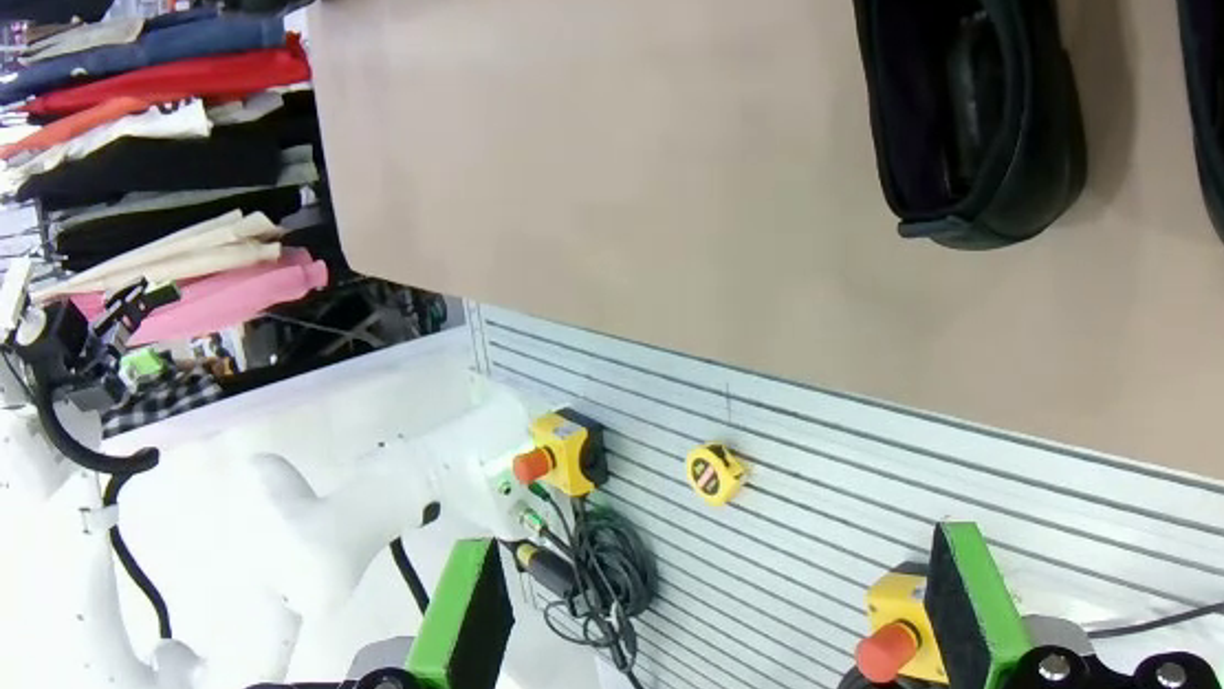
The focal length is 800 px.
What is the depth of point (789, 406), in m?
0.692
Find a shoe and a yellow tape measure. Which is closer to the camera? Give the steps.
Shoe: pixel (976, 111), depth: about 31.6 cm
Yellow tape measure: pixel (712, 467), depth: about 75.9 cm
Compare the depths: 31.6 < 75.9
Closer to the camera: shoe
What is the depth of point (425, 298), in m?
3.162
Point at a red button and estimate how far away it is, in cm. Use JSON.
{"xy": [892, 646], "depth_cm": 54.9}
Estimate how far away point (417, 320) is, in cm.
327.7
